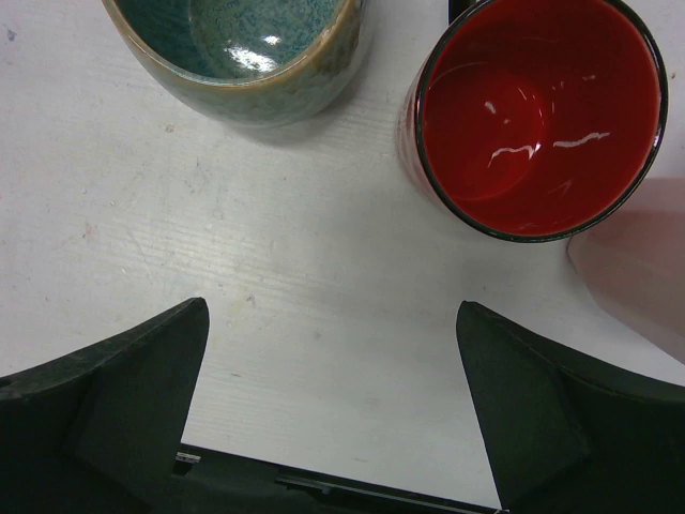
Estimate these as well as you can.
Prompt: How far apart are the jaw tips and the mug at pixel column 531, row 127?
Response: 153 mm

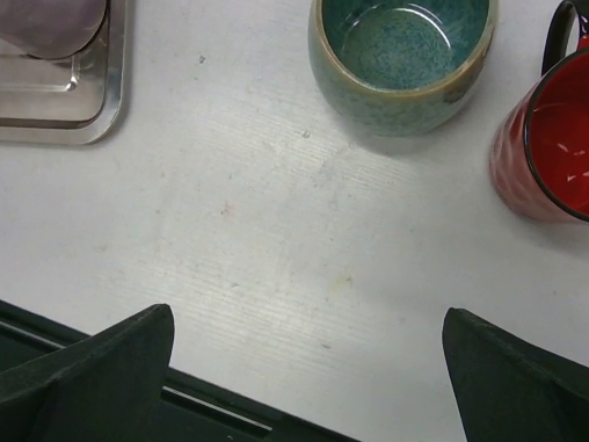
Prompt: How far apart are the jaw tips and the black handle?
Response: 211 mm

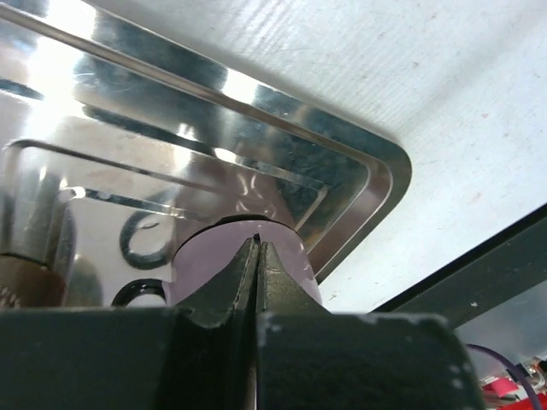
Prompt: How far apart are the jaw tips and the metal tray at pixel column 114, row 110?
Response: 84 mm

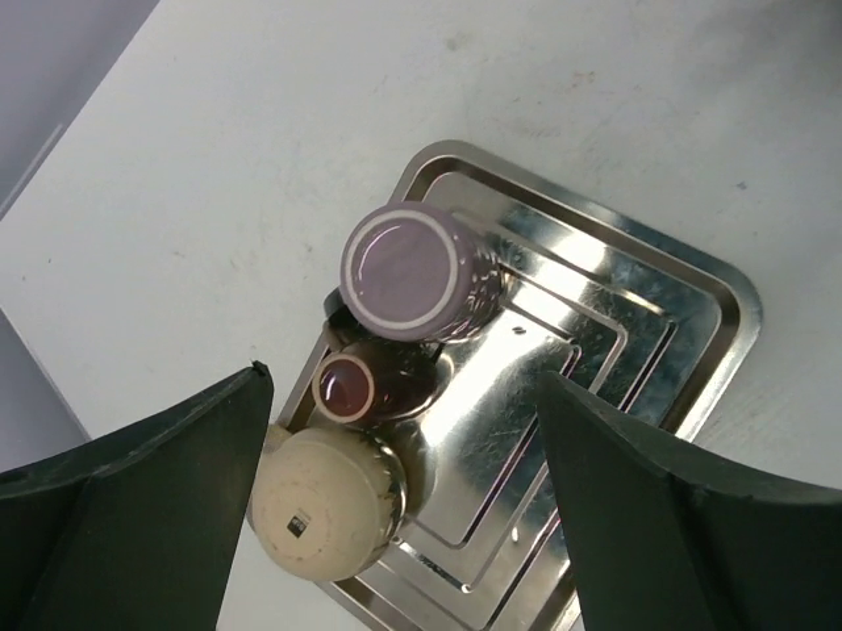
Prompt: How far apart are the jaw tips and the metal tray at pixel column 619, row 308?
Response: 240 mm

